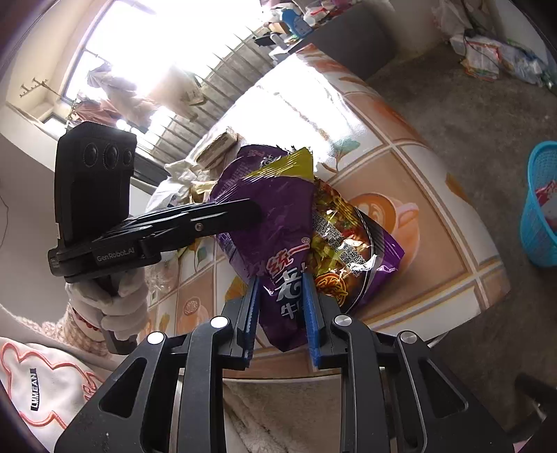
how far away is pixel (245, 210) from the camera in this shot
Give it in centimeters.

about 11.5 centimeters

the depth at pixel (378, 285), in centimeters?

about 8.6 centimeters

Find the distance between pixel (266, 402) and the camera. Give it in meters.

about 0.100 meters

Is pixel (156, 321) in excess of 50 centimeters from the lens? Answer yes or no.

no

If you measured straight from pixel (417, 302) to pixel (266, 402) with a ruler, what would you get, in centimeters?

about 10.5 centimeters

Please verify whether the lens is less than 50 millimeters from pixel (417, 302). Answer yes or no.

no

